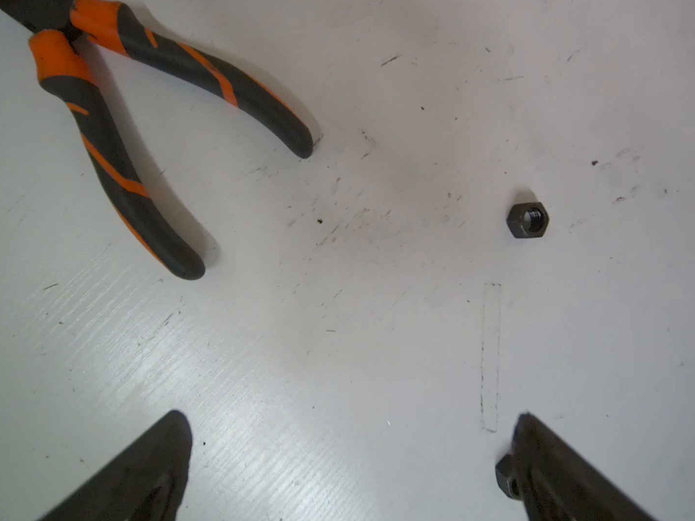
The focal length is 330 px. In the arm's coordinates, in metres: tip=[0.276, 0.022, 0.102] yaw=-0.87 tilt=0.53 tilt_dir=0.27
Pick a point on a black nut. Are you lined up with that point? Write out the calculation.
Black nut: at (526, 220)
Going straight down, the gripper lands at: (309, 345)
Offset right in the image ~ 0.132 m
Offset up in the image ~ 0.067 m
Image right, in the arm's axes = (cos(yaw), sin(yaw)) = (cos(-0.87), sin(-0.87)) = (0.645, -0.764)
Image up, in the arm's axes = (-sin(yaw), cos(yaw)) = (0.764, 0.645)
Move = offset right * image right + offset up * image up = 0.132 * (0.645, -0.764) + 0.067 * (0.764, 0.645) = (0.136, -0.058) m
Goal = tip + move = (0.276, 0.022) + (0.136, -0.058) = (0.412, -0.036) m
Distance to move = sqrt(0.136**2 + (-0.058)**2) = 0.148 m
Lined up (within 0.02 m)? 0.148 >= 0.02, so no
